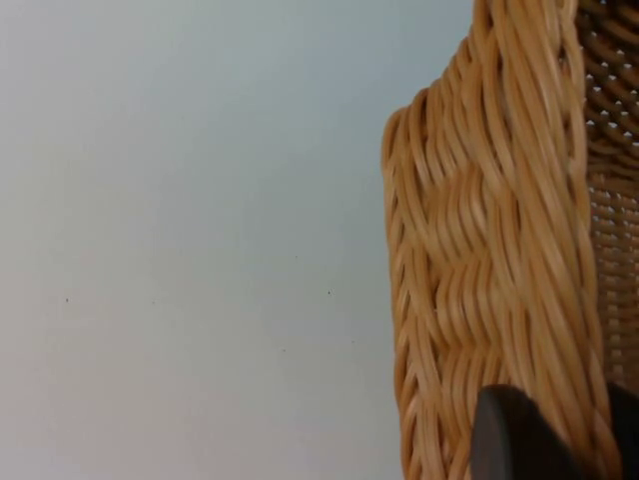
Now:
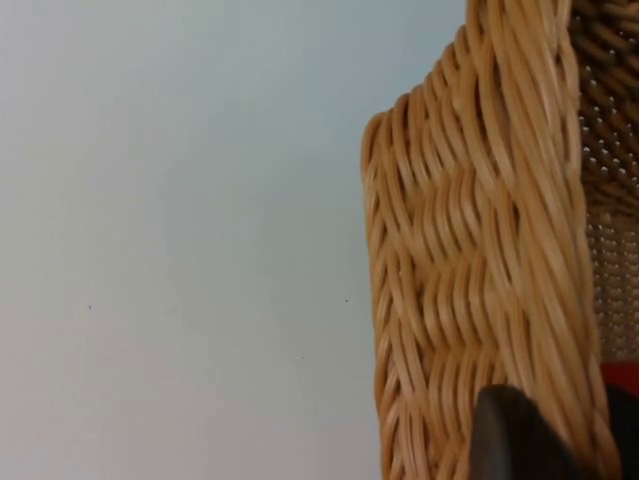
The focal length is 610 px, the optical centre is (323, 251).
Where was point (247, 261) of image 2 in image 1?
[228, 252]
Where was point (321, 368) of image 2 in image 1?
[304, 359]
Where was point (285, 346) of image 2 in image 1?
[266, 337]
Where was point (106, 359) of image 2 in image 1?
[84, 351]
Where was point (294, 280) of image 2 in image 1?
[275, 271]
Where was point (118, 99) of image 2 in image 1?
[95, 87]
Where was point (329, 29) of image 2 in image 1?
[312, 18]
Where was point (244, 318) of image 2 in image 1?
[225, 309]
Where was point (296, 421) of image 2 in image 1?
[277, 413]
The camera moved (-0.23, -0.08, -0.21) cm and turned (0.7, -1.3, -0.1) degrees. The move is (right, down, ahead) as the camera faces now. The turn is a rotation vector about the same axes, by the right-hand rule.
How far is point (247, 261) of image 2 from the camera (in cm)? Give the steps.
Same point in image 1: (228, 252)
Lens distortion: small
With the camera's turn undone = (228, 252) rotated by (-0.7, 1.3, 0.1) degrees = (242, 259)
Parallax in x = 242 − 247 = -5 px, too small to triangulate
Estimated depth ≈ 30.9 cm
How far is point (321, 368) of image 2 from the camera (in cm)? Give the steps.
Same point in image 1: (304, 359)
Lens distortion: small
With the camera's turn undone = (304, 359) rotated by (-0.7, 1.3, 0.1) degrees = (318, 367)
Parallax in x = 318 − 321 = -3 px, too small to triangulate
Estimated depth ≈ 31.3 cm
